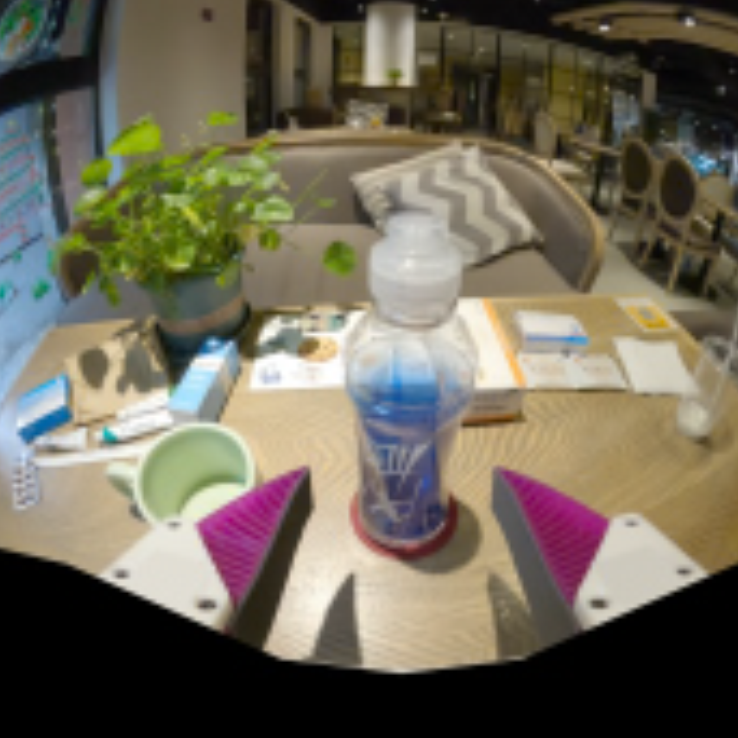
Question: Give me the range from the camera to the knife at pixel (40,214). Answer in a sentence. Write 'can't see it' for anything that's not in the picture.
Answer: can't see it

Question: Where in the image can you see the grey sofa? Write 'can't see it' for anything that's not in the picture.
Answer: (321,192)

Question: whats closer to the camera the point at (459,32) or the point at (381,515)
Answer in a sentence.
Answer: In the comparison between the point at (459,32) and the point at (381,515), the closer to the camera is the point at (381,515).

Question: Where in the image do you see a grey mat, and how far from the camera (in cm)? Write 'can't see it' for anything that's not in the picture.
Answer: can't see it

